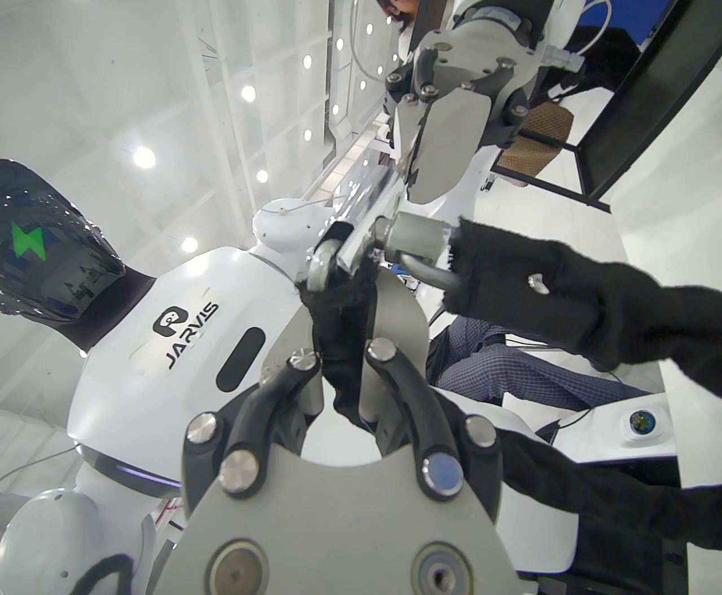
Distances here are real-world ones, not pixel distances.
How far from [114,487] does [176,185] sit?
457.3 centimetres

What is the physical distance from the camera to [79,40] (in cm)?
230.3

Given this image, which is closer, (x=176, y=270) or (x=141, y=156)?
(x=176, y=270)

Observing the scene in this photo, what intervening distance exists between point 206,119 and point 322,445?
4823mm

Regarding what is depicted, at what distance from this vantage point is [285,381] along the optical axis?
3.32 inches

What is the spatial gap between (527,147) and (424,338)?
1238 millimetres

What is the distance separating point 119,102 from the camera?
2887 mm

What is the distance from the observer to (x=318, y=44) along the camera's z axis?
5.09m

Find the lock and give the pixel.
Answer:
[418,236]

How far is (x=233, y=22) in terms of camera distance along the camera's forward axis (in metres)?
3.55

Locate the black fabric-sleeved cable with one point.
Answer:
(564, 300)

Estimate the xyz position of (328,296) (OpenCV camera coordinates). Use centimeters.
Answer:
(-0.8, 0.3, 10.5)

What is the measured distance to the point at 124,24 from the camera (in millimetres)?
2552

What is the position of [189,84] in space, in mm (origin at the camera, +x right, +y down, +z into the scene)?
(-2061, -2712, 3400)

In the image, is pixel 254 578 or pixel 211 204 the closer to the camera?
pixel 254 578

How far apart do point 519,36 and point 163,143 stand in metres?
4.54

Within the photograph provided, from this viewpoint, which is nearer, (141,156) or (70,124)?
(70,124)

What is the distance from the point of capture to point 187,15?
297.8cm

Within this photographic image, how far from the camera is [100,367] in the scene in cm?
25.8
